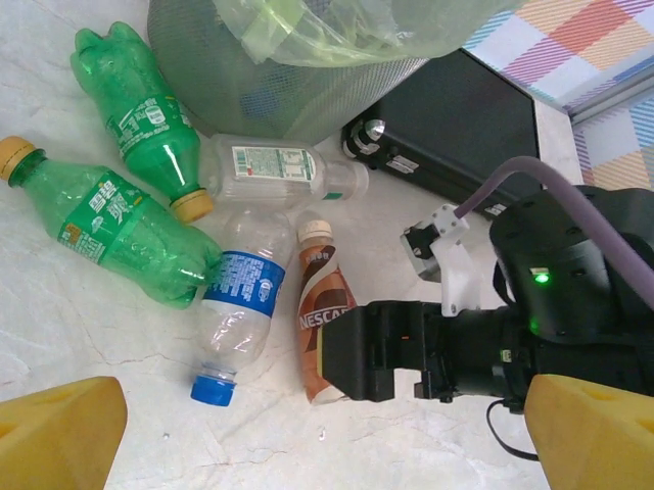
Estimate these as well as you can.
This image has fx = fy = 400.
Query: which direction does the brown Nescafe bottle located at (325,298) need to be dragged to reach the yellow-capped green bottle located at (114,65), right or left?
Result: left
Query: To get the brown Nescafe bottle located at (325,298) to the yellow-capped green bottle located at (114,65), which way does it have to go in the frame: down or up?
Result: up
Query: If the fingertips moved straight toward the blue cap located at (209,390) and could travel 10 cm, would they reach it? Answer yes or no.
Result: No
